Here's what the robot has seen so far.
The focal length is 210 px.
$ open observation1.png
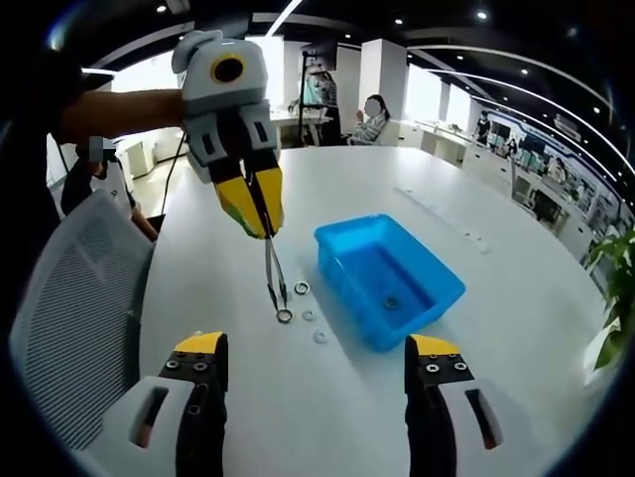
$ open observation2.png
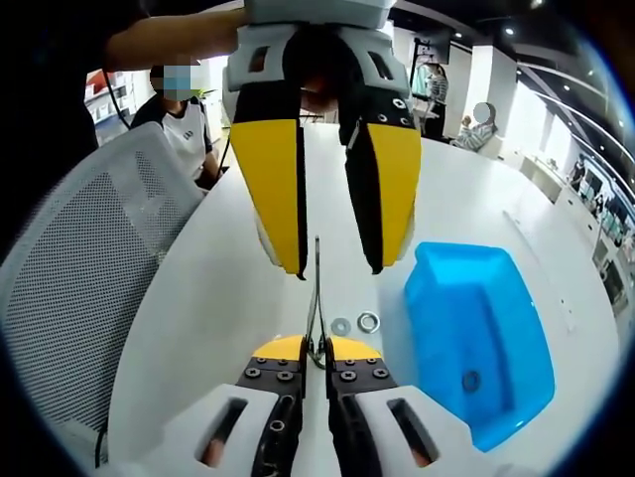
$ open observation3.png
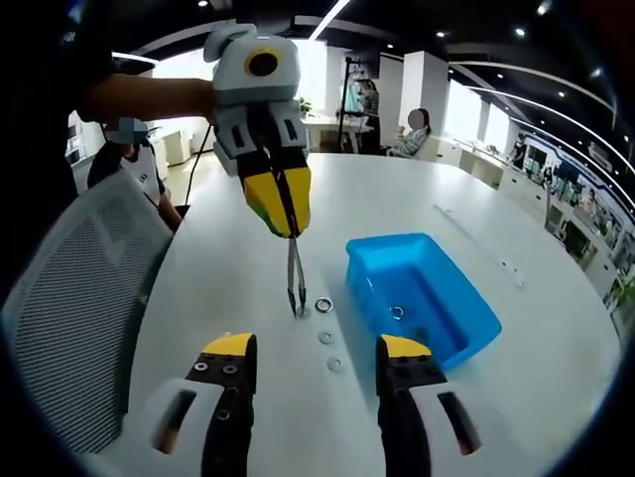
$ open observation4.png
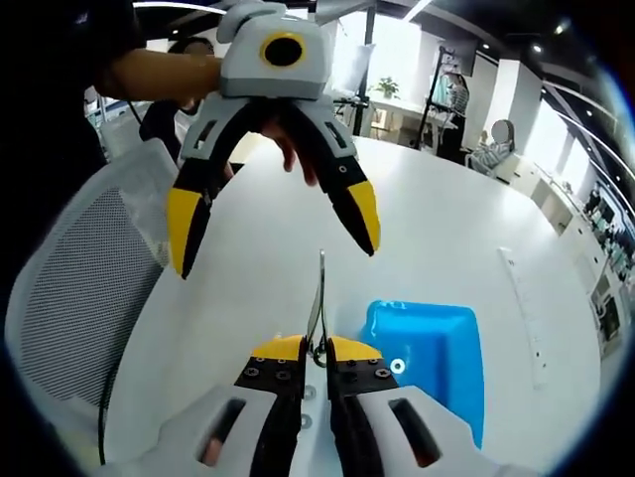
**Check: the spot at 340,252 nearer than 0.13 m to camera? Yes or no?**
no

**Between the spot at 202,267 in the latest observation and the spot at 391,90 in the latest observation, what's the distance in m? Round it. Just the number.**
3.11

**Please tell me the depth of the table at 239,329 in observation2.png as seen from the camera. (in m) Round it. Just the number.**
0.15

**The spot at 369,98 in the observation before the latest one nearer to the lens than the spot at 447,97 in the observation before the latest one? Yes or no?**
yes

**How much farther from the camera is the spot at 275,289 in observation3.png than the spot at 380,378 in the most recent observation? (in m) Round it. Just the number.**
0.17

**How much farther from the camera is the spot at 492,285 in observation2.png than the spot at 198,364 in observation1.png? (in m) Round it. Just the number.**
0.07

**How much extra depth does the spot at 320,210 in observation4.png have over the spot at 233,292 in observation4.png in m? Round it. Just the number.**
0.12

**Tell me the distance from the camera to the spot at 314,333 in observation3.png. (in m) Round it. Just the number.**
0.20

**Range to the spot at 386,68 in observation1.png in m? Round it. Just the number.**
2.87

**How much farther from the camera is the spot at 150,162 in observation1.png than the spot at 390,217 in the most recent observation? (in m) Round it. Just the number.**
2.54

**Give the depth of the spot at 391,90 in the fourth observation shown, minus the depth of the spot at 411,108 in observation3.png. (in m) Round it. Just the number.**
-1.01

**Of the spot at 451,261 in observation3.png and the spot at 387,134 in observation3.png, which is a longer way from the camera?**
spot at 387,134 in observation3.png

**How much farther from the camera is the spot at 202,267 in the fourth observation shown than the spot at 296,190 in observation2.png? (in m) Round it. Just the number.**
0.19

